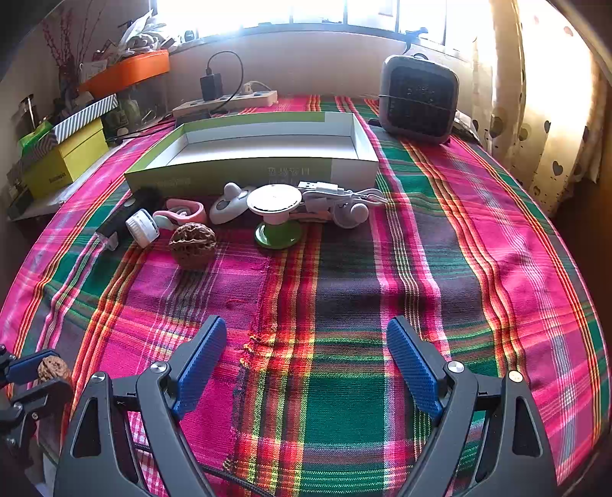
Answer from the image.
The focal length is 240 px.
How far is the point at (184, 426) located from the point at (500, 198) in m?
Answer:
0.365 meters.
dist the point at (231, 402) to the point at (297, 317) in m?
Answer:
0.058 meters.
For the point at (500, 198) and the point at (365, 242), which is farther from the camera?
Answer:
The point at (500, 198).
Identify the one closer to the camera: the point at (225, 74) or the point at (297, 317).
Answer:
The point at (297, 317).
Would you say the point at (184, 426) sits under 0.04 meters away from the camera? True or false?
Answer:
False.
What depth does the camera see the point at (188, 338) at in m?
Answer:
0.114 meters.
